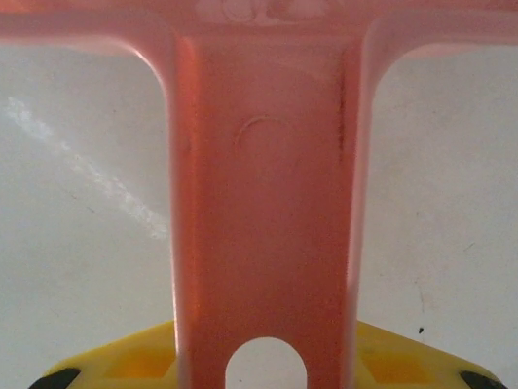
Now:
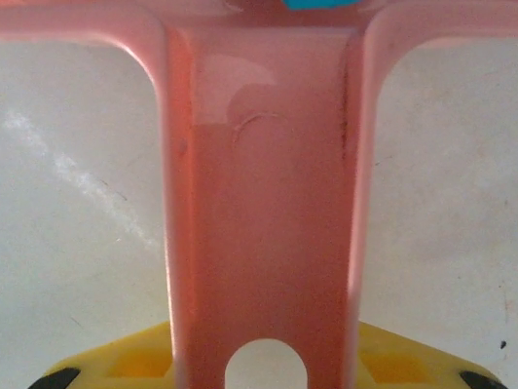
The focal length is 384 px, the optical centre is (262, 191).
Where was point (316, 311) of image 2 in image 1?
moved
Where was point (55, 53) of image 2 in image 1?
[28, 88]
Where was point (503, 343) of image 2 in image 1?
[421, 329]
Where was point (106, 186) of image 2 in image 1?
[76, 198]
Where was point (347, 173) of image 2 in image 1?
moved
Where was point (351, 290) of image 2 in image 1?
moved
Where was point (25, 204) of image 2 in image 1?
[8, 212]
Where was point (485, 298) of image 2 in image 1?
[404, 292]
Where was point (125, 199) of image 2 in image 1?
[93, 209]
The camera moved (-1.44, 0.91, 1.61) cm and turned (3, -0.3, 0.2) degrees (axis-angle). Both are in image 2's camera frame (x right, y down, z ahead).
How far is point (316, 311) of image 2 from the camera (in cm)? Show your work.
Match in image 1: it moved, so can't triangulate
Depth by eye ~ 5.9 cm
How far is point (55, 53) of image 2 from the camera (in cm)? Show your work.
Match in image 1: (28, 88)
Lens distortion: small
Corrected for the turn = (28, 88) rotated by (-3, 0.3, -0.2) degrees = (33, 110)
Disparity in y = 110 - 53 = 57 px
Pixels from centre = 110 - 191 = -81 px
Depth = (focal length * move down - pixels from centre * move ahead) / disparity = (384 * 0.91 - (-81) * 1.61) / 57 = (349.44 - (-130.41)) / 57 = 479.85 / 57 = 8.4 cm
